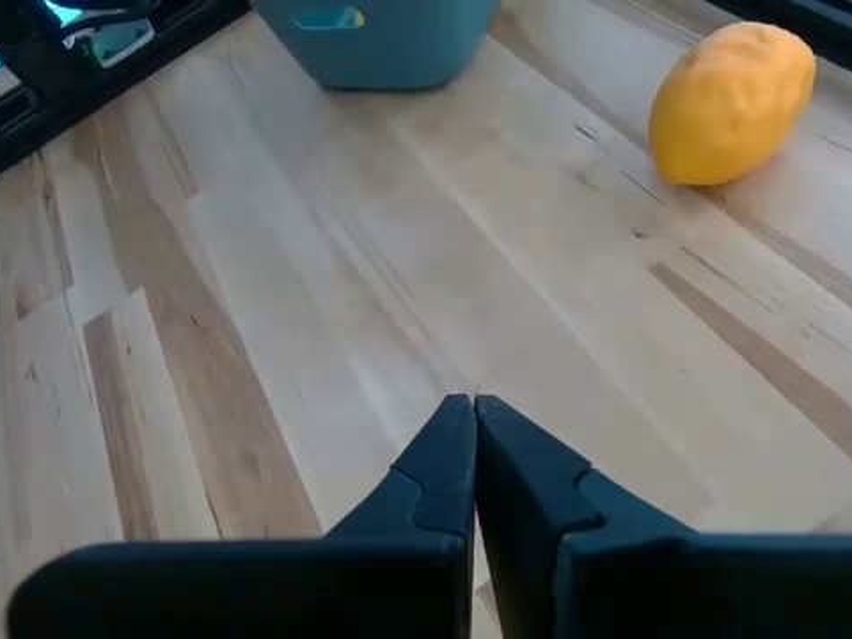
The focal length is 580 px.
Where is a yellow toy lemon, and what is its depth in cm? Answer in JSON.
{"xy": [732, 98], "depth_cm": 22.5}
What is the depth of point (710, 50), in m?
0.235
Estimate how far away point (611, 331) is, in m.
0.245
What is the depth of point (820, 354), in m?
0.215
